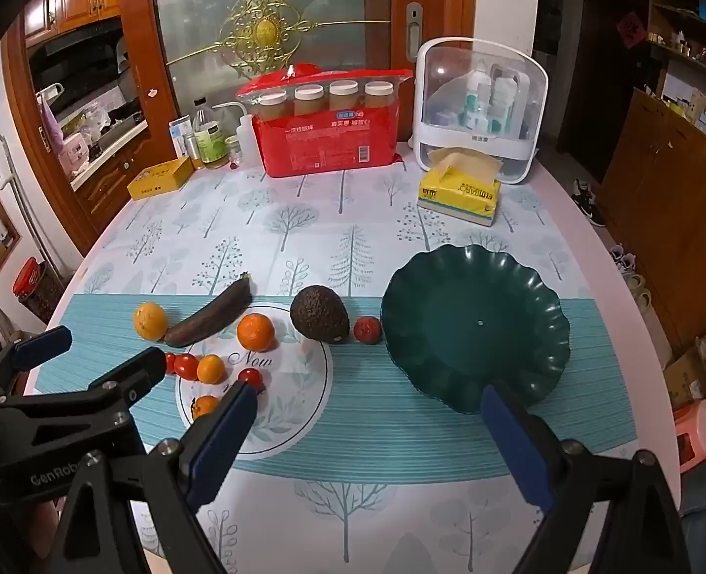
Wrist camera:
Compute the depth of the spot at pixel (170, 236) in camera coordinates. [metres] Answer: approx. 0.515 metres
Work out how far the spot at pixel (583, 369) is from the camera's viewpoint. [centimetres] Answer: approx. 29.0 centimetres
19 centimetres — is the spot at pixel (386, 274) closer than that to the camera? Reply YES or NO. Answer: NO
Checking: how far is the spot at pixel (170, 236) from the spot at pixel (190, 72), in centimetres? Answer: approx. 49.2 centimetres
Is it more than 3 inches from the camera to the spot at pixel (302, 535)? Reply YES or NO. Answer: YES
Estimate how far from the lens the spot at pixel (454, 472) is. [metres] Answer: approx. 0.242 metres
